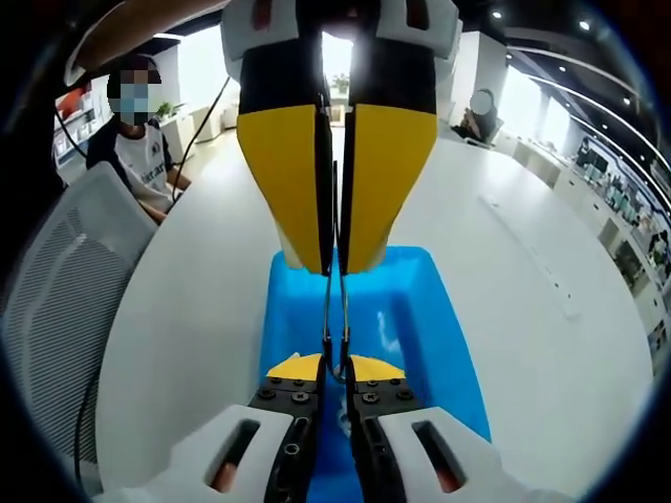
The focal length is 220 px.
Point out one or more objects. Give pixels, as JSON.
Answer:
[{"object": "thin tweezers", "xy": [344, 305]}]

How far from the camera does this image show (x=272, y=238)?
0.25 metres

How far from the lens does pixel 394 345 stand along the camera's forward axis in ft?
0.54

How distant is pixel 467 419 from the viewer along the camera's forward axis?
0.288 ft

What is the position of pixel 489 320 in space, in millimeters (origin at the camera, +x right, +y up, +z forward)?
(153, -65, 180)

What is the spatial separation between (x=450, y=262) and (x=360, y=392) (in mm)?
209

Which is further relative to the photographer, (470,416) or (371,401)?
(470,416)

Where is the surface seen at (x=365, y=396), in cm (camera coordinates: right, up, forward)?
(1.0, -5.0, 6.7)

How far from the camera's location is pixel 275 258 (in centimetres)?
15.6

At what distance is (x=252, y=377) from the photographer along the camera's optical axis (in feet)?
0.46

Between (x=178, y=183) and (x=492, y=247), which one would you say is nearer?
(x=492, y=247)

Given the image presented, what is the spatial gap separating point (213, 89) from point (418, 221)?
454.9 centimetres

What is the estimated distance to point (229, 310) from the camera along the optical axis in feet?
0.59

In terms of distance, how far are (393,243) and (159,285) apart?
278 mm

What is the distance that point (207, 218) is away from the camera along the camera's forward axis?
27.8 centimetres

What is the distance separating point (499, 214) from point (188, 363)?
1.616 feet

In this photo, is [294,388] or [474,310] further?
[474,310]

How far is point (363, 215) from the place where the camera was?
56 mm
